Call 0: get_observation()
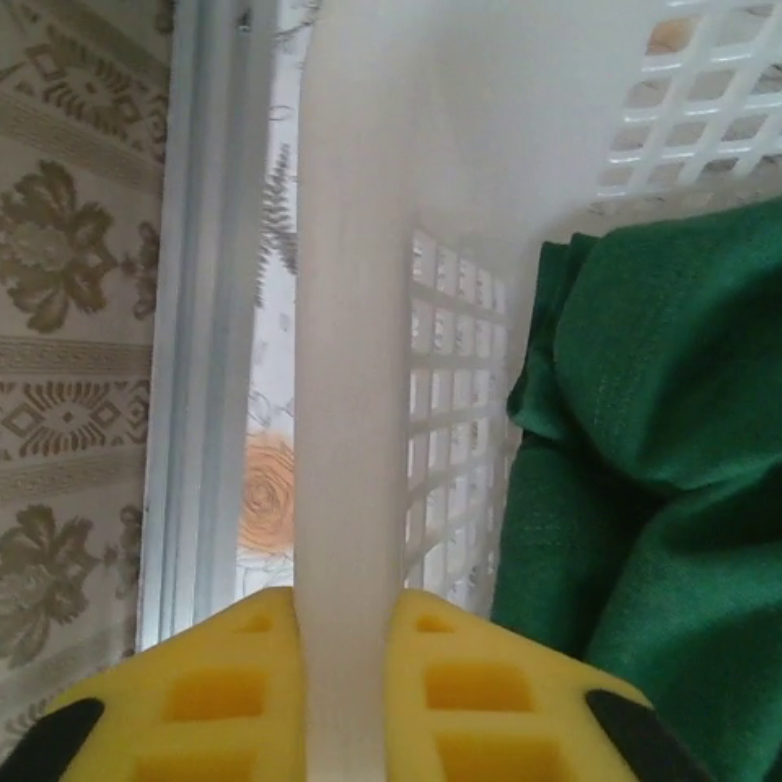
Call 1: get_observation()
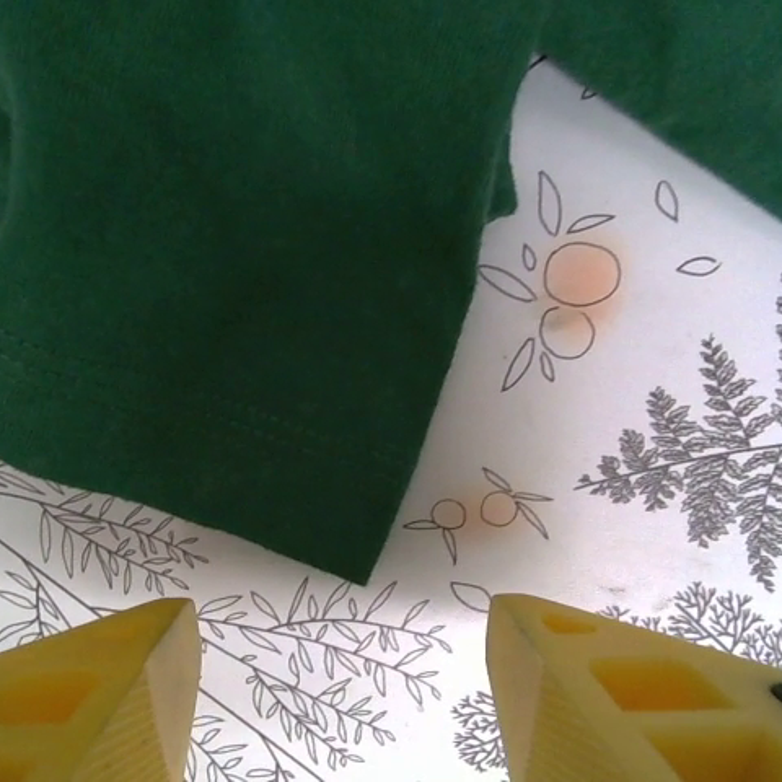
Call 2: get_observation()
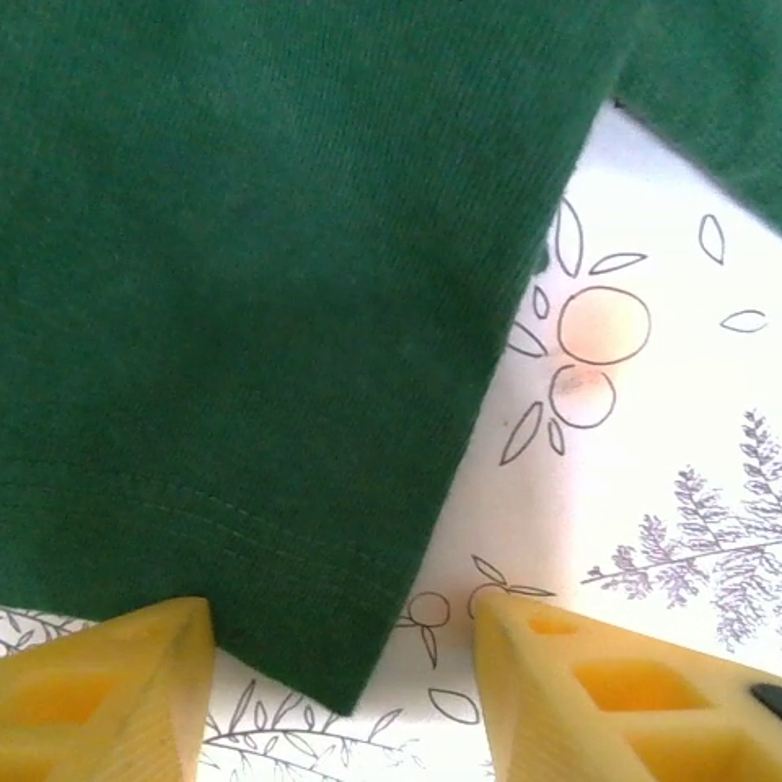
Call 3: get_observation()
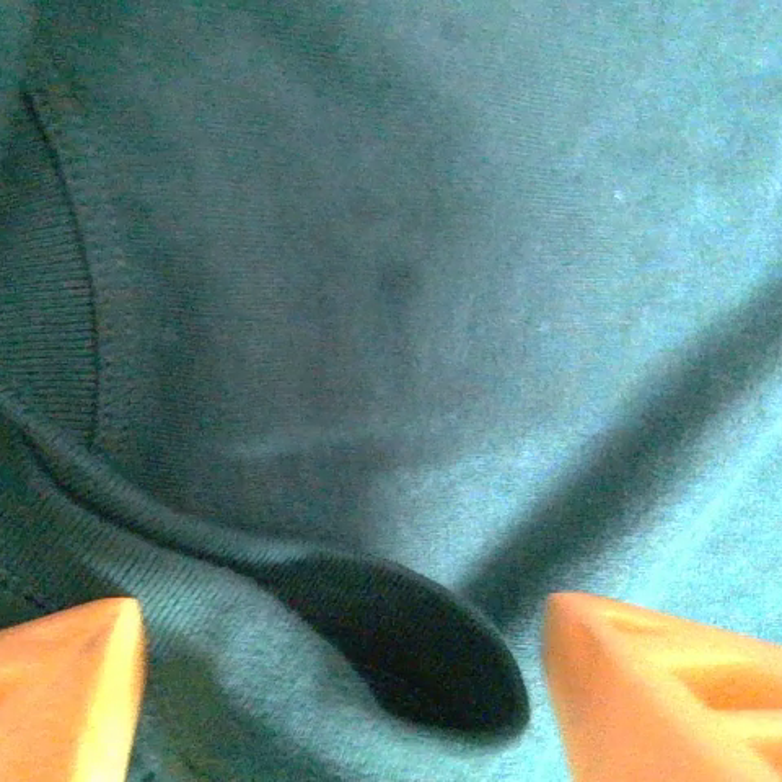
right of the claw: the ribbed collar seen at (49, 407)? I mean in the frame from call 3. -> No
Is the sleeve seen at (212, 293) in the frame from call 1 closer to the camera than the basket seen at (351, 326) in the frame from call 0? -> No
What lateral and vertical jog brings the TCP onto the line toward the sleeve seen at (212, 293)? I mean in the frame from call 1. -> 2 centimeters to the left, 4 centimeters up
